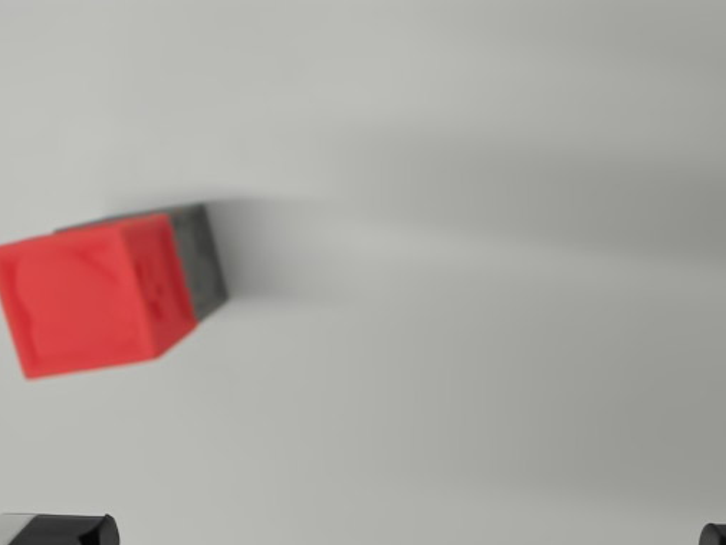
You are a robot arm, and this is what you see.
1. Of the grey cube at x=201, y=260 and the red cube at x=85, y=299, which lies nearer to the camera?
red cube
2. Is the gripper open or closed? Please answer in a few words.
The gripper is open.
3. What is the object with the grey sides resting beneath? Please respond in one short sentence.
The grey block is beneath the red block.
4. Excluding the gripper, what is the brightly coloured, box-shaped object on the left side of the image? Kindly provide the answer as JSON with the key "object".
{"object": "red cube"}
